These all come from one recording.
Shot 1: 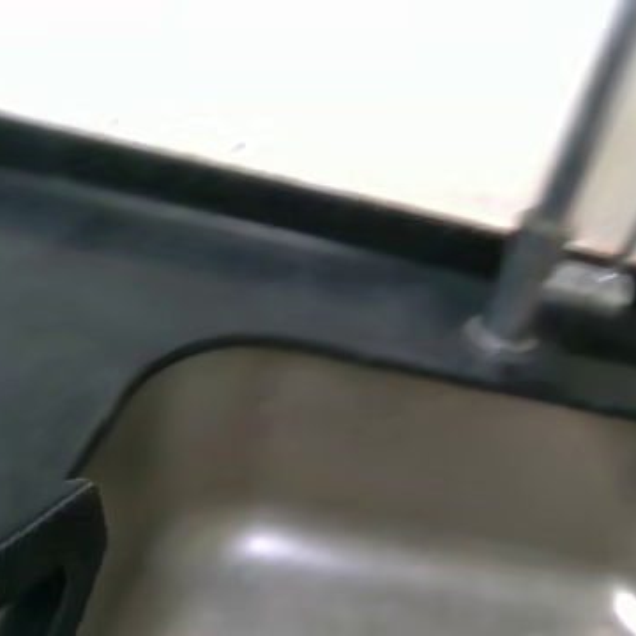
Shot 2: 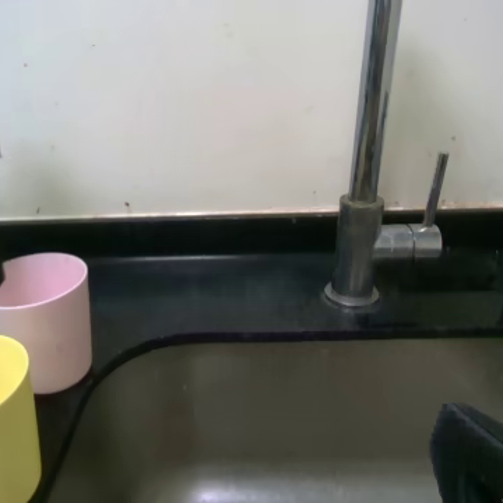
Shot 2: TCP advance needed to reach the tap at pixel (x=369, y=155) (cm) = 29.3
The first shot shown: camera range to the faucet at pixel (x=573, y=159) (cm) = 35.2
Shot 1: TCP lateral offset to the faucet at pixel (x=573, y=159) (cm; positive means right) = 11.0
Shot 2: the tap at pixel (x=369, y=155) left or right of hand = right
